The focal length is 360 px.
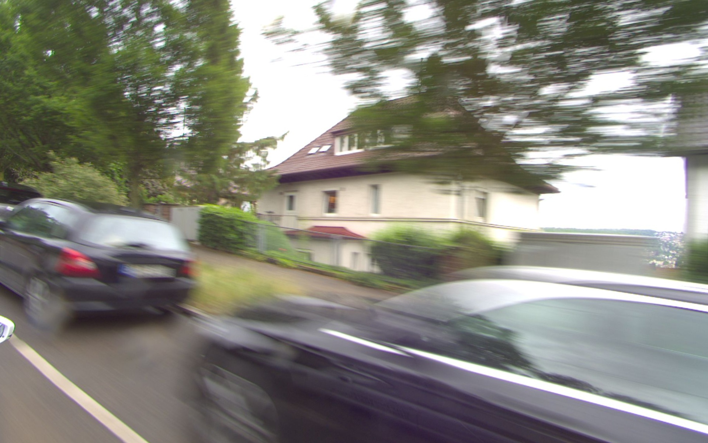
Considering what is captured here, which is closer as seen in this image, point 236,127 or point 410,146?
point 410,146

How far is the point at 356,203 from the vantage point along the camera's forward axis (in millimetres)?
16348

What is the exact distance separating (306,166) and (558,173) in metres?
15.6

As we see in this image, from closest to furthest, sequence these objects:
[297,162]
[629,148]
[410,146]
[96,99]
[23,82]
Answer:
[629,148], [410,146], [96,99], [23,82], [297,162]

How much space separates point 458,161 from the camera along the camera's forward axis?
17.7 ft

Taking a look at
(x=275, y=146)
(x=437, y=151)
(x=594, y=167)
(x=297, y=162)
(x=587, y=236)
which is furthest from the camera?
(x=297, y=162)

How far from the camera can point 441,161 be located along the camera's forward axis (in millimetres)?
5131

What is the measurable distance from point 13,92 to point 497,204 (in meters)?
17.6

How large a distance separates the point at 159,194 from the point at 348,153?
493 inches

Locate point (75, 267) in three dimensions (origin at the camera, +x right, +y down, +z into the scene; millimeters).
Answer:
(-3051, 374, 3968)

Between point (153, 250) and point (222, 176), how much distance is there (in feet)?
41.3

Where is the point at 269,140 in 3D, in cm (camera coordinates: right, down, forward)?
(-420, -426, 1767)

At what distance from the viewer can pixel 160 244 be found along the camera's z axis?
5.23m

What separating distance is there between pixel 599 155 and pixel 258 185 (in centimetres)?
1413

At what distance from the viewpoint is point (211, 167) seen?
9.32 metres

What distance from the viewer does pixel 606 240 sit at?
5806mm

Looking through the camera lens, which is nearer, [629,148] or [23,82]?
[629,148]

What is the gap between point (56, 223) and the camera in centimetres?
496

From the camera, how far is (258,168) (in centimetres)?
1591

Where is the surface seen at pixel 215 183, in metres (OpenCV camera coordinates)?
(-6.05, -1.98, 15.74)

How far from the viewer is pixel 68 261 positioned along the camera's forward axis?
12.6 feet

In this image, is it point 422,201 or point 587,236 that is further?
point 422,201

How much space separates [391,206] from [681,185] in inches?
353
